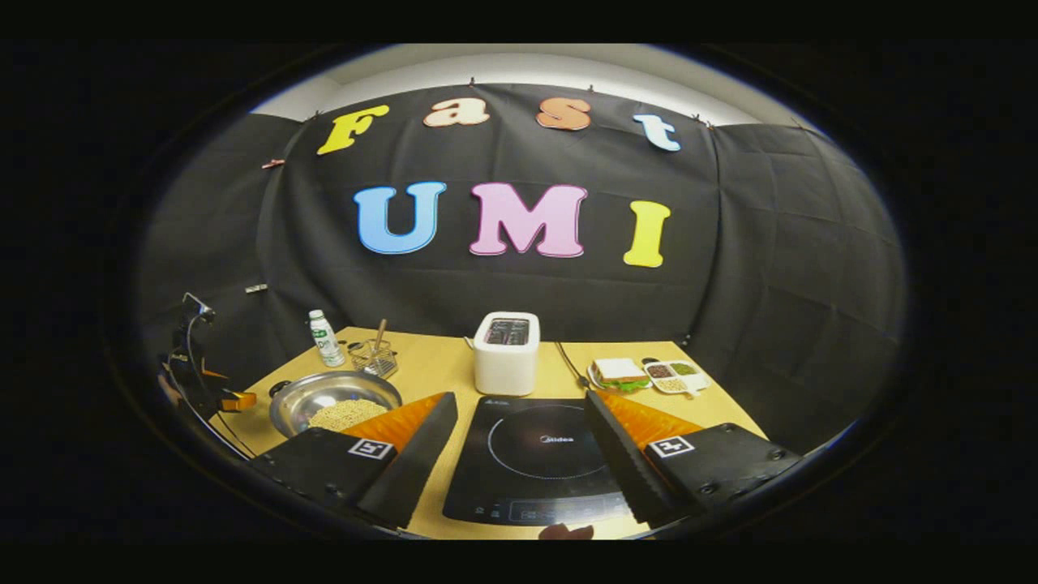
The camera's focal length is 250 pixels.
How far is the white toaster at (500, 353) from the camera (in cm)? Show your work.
Physical span: about 11.1 cm
Edges: (475, 352), (537, 355)
Span in pixels = sqrt((537 - 475)^2 + (355 - 352)^2) = 62 px
Distance from the camera = focal length * physical span / span in pixels = 250 * 11.1 / 62 = 44.8 cm
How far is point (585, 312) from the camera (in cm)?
83.9
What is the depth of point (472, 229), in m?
0.73
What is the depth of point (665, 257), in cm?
74.7
